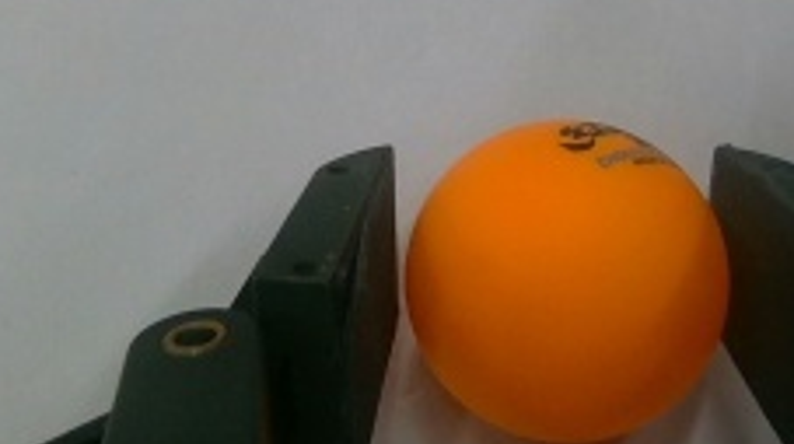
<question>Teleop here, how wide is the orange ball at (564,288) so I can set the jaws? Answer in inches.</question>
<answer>My estimate is 1.3 in.</answer>
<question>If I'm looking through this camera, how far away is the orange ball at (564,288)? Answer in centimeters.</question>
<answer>Roughly 7.1 cm from the viewpoint.</answer>
